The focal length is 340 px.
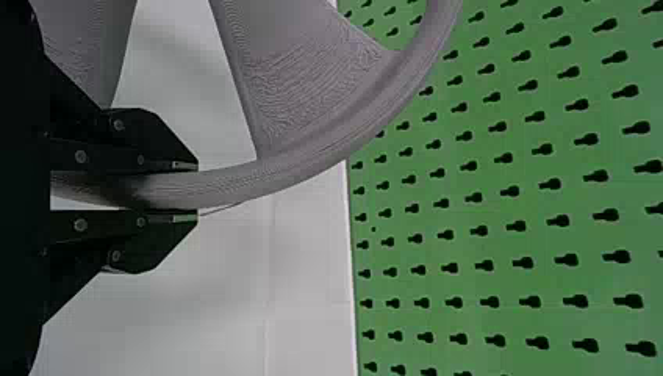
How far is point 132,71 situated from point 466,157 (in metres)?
0.460

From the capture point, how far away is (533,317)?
17.07 inches

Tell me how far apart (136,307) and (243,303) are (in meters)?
0.124

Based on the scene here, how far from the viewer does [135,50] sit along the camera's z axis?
1.198 feet

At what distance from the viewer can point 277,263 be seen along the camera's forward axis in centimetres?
46.5

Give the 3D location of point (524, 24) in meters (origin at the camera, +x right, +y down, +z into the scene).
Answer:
(0.291, -0.254, 0.508)

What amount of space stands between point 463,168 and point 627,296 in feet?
0.828

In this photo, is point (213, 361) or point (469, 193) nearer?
point (213, 361)

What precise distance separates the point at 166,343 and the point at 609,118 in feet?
1.898

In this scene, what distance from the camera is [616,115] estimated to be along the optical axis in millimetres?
422

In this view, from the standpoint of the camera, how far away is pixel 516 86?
1.637 feet

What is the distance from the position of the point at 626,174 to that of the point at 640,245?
0.277ft

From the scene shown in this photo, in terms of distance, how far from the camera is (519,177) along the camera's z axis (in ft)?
1.557

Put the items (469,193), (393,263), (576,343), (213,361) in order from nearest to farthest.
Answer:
(213,361), (576,343), (469,193), (393,263)

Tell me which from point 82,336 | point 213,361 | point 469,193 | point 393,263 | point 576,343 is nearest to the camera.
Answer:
point 82,336

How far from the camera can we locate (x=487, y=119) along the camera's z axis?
0.517 m

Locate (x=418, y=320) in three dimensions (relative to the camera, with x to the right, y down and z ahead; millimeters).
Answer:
(132, 200, 521)

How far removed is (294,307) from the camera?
475 mm

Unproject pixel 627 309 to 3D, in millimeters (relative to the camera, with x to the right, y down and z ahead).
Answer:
(337, 135, 381)

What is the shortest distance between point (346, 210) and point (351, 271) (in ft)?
0.362

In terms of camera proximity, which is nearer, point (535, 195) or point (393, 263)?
point (535, 195)

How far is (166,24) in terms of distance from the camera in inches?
15.75

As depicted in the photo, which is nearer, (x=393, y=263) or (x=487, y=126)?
(x=487, y=126)
